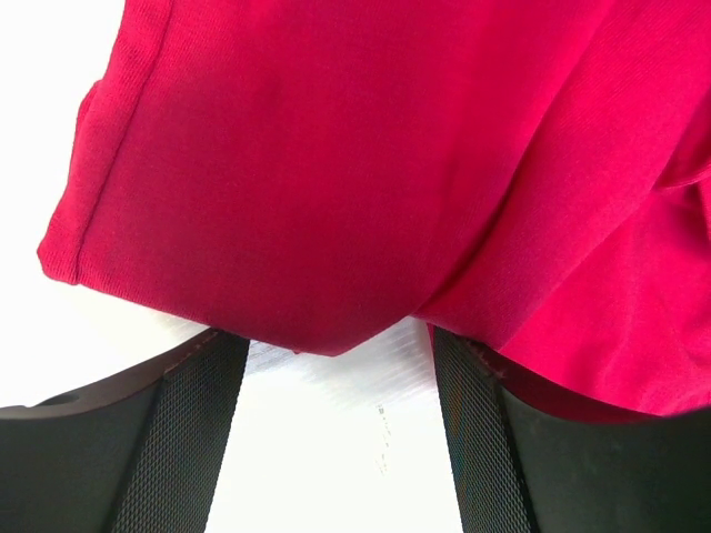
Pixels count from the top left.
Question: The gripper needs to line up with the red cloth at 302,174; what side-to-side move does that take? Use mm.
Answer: It's 7 mm to the left.

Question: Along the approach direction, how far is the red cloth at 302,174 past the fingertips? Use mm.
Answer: About 6 mm, forward only.

